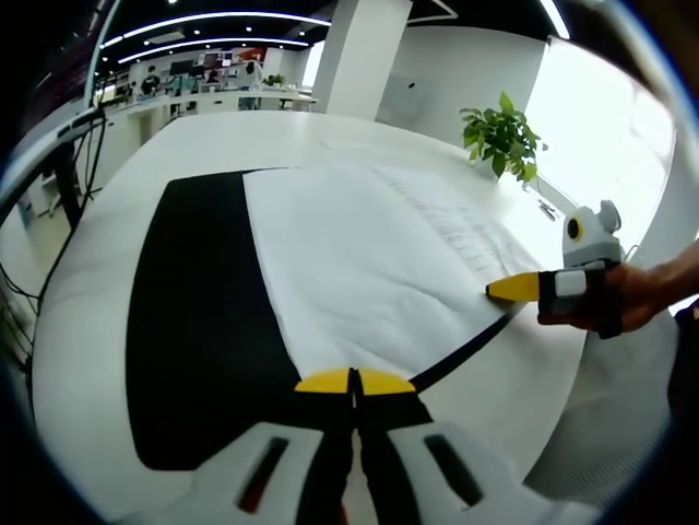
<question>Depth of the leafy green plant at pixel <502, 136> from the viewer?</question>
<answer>~0.653 m</answer>
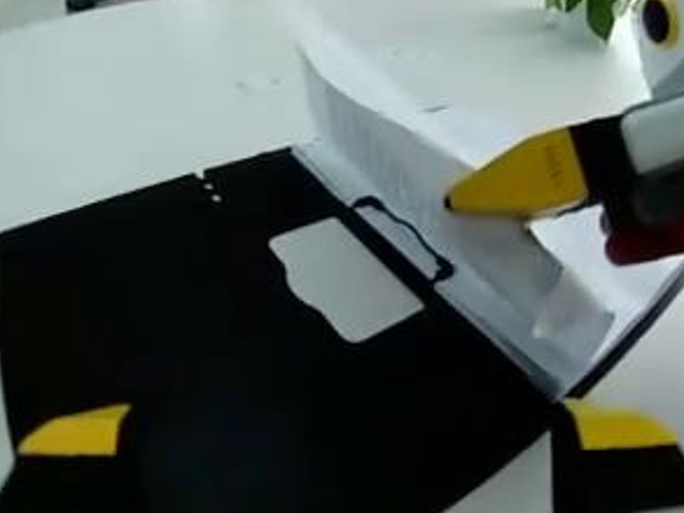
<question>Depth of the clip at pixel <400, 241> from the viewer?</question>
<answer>~0.340 m</answer>
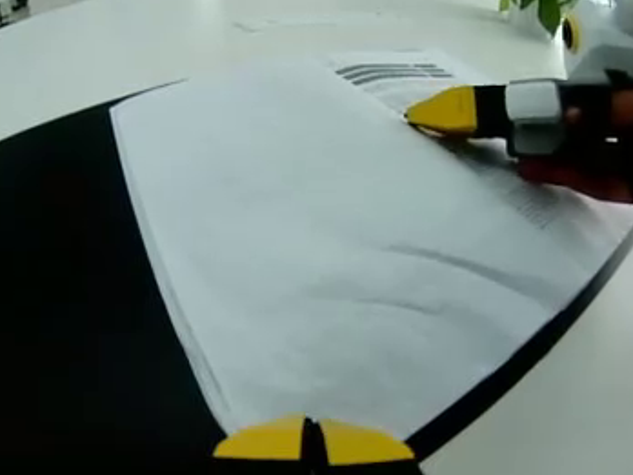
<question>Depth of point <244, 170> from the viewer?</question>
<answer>~0.211 m</answer>
